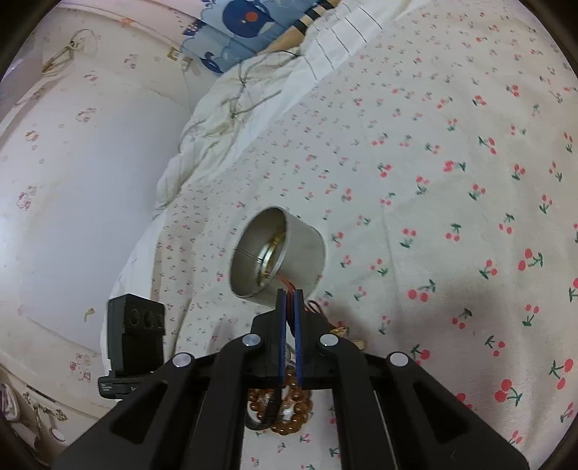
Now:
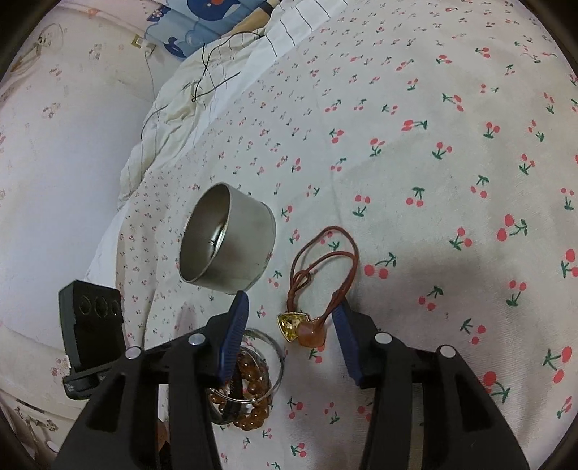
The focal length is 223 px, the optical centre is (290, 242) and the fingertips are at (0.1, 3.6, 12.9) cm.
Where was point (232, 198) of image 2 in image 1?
[289, 223]
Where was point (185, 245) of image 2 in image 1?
[235, 262]
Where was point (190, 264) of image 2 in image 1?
[240, 280]
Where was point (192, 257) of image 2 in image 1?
[241, 273]
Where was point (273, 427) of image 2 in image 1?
[312, 432]
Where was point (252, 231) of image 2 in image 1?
[304, 253]
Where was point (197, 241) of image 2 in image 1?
[244, 258]
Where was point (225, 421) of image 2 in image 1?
[263, 425]
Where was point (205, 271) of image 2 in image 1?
[261, 289]
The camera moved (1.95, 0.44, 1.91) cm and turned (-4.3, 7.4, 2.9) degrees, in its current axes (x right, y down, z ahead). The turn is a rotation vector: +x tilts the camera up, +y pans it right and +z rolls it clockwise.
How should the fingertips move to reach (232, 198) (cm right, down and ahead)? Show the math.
In image 1: (289, 223)
Lens distortion: too large to triangulate
Depth ≈ 17.0 cm
Right of the camera ≈ -4.6 cm
Down from the camera ≈ -3.5 cm
From the fingertips = (right, down, depth) - fingertips = (-4.6, -3.5, 17.0) - (0.1, 3.6, 12.9) = (-4.7, -7.1, 4.1) cm
Between the fingers? no
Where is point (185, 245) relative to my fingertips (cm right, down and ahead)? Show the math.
In image 1: (235, 262)
Lens distortion: too large to triangulate
Depth ≈ 22.3 cm
Right of the camera ≈ -11.3 cm
Down from the camera ≈ 0.3 cm
From the fingertips = (right, down, depth) - fingertips = (-11.3, 0.3, 22.3) - (0.1, 3.6, 12.9) = (-11.4, -3.3, 9.4) cm
Between the fingers? no
